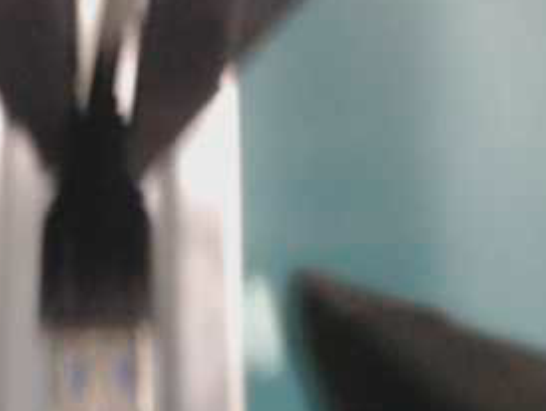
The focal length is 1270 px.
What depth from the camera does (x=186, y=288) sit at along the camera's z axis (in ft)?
0.774

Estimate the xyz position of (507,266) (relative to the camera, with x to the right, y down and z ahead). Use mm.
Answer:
(47, 12, 261)

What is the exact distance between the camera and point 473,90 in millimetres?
272

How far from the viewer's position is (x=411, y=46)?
0.274 m

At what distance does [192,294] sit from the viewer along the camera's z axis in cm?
23.6

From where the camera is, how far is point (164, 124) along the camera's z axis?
14.1 centimetres

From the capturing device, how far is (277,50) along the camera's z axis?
27.1 centimetres

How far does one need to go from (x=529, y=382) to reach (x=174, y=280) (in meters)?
0.138

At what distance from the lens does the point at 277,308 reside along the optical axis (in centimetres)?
25.3

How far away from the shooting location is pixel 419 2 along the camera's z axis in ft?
0.909

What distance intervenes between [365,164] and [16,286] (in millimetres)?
77

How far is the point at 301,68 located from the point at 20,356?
3.41 inches

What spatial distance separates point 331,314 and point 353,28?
147mm

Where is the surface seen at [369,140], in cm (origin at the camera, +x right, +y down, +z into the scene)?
(2.0, -1.3, 26.7)

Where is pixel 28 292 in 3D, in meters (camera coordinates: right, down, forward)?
(-0.046, 0.016, 0.235)

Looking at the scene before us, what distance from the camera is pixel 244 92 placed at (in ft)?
0.877
